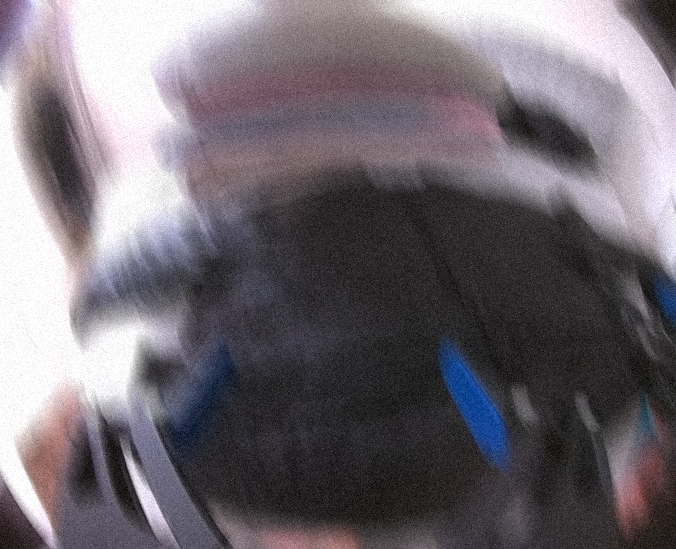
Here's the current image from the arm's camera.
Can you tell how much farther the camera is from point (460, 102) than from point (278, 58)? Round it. 0.15 m
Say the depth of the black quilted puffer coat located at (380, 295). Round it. 0.27 m
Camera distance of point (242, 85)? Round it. 0.44 m
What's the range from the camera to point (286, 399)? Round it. 0.17 m
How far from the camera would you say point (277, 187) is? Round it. 0.52 m
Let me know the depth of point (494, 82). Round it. 0.49 m
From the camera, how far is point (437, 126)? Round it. 0.55 m
